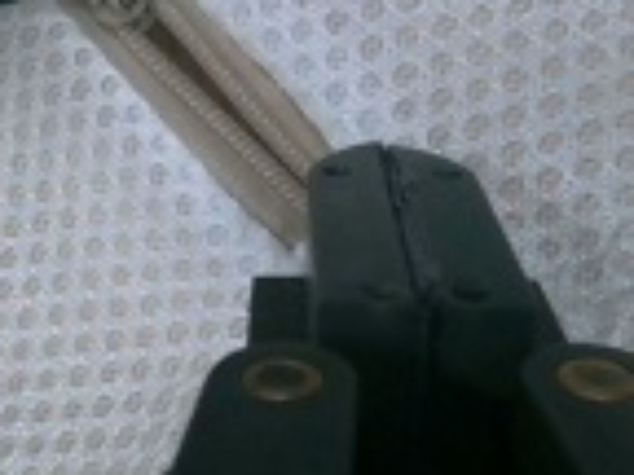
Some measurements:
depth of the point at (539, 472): 0.066 m
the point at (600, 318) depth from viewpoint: 0.107 m
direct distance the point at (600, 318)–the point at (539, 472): 0.045 m
